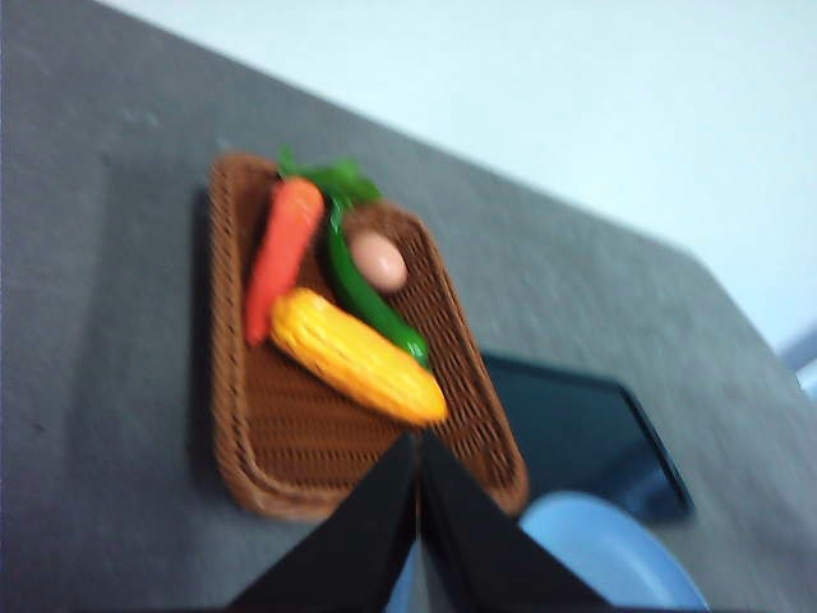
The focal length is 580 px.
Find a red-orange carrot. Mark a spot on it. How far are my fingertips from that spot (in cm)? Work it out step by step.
Where the fingertips would meet: at (422, 446), depth ≈ 12.3 cm
Red-orange carrot: at (282, 249), depth ≈ 41.5 cm
Ahead = object depth - fingertip depth = 41.5 - 12.3 = 29.2 cm
Right of the fingertips ≈ -9.8 cm
Down from the fingertips ≈ -7.1 cm
Total distance = √(ahead² + right² + down²) = √(29.2² + (-9.8)² + (-7.1)²) = 31.6 cm
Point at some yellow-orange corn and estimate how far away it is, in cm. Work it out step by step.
Position in the image: (359, 356)
Opposite edges: (274, 305), (445, 419)
Span in the image = √((445 - 274)² + (419 - 305)²) = 206 px
Physical span ≈ 14.1 cm
Distance from the camera = focal length × physical span / span in the image = 580 × 14.1 / 206 = 39.7 cm
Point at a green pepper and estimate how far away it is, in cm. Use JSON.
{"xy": [364, 294], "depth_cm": 45.7}
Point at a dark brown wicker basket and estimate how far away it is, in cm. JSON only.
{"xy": [296, 441], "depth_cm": 36.0}
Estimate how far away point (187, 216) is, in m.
0.461
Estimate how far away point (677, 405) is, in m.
0.704
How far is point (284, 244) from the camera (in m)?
0.417
